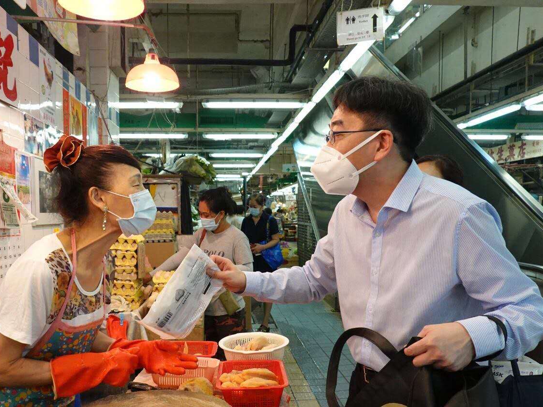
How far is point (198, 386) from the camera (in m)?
2.225
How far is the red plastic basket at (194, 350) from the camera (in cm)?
279.7
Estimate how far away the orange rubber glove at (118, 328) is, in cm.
270.9
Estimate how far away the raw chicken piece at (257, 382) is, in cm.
215.0
